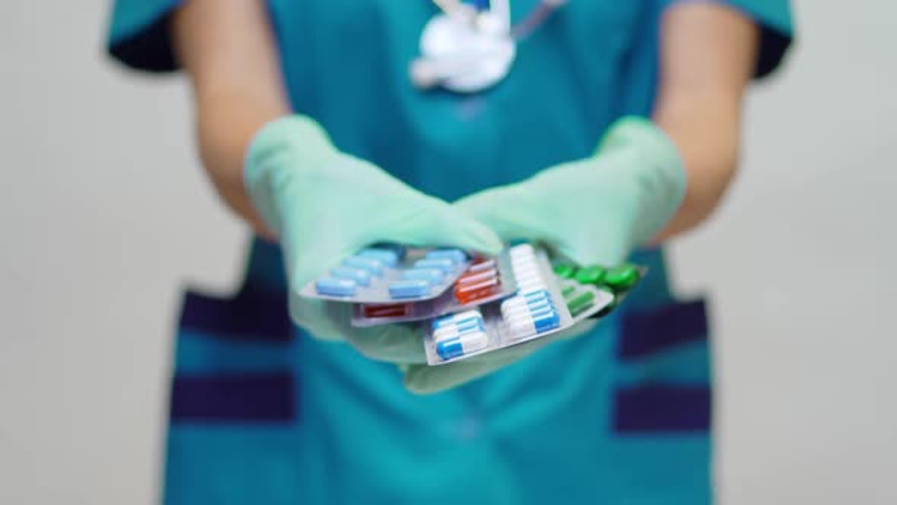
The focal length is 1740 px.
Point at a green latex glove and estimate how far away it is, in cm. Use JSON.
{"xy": [575, 221], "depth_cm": 97.8}
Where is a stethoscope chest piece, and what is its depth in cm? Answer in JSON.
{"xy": [462, 53], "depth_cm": 102.2}
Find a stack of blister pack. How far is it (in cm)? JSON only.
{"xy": [472, 295], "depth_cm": 87.5}
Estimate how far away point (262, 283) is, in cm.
114.3
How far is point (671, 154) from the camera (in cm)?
102.5
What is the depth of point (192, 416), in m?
1.139
